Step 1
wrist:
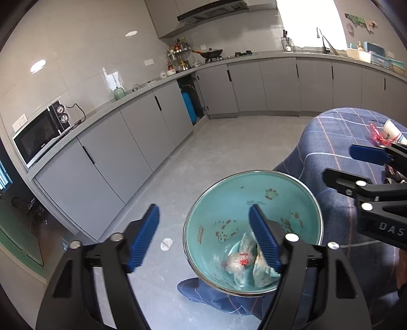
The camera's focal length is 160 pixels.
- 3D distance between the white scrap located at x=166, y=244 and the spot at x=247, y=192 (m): 0.763
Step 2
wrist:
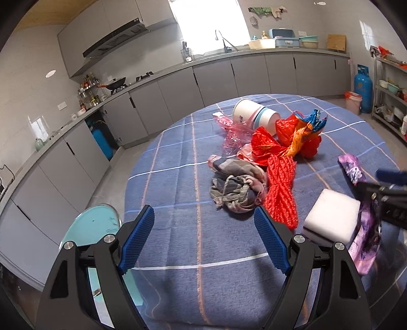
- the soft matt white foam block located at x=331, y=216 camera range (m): 0.109
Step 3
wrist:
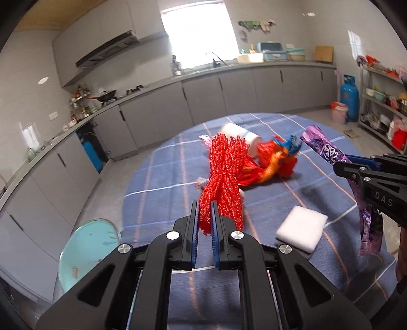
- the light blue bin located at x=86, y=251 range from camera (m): 0.289
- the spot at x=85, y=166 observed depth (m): 1.389
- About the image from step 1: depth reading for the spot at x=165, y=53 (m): 1.959
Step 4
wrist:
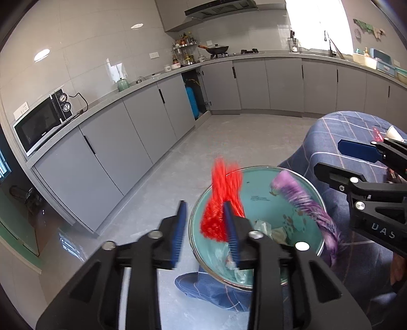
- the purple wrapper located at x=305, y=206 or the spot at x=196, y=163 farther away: spot at x=196, y=163
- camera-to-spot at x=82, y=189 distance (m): 0.802
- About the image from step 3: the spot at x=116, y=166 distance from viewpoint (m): 1.917
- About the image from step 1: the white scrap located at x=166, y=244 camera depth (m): 0.866
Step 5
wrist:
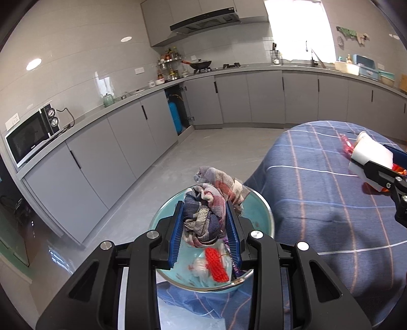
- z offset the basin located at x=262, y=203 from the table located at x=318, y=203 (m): 0.056
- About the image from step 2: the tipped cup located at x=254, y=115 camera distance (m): 0.286
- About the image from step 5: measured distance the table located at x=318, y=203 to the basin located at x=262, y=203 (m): 0.102
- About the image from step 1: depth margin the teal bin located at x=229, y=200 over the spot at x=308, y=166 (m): 0.072
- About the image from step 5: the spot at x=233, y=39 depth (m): 1.703
